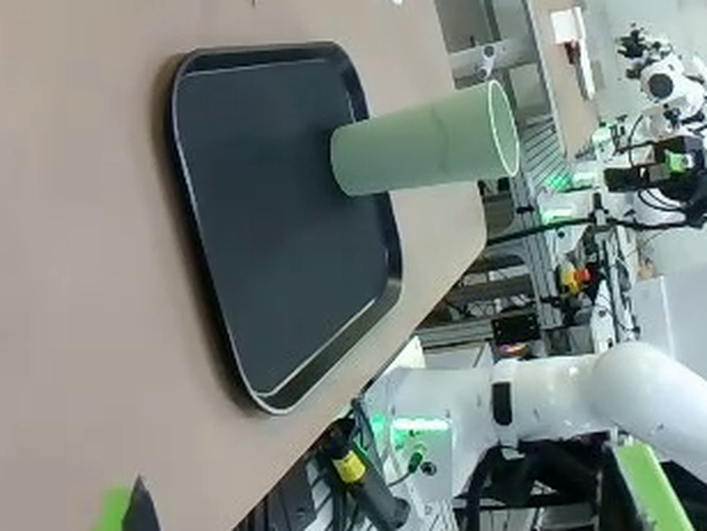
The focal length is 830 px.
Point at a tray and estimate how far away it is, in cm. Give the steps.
Pixel: (301, 258)
Endpoints: (249, 48), (327, 370)
Size in pixels = sqrt((327 - 249)^2 + (370 - 48)^2) = 331 px
Real size: about 26.2 cm
Depth = focal length * real size / size in pixels = 830 * 26.2 / 331 = 65.7 cm
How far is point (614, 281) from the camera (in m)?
2.896
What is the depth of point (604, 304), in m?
2.811
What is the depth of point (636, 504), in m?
0.103
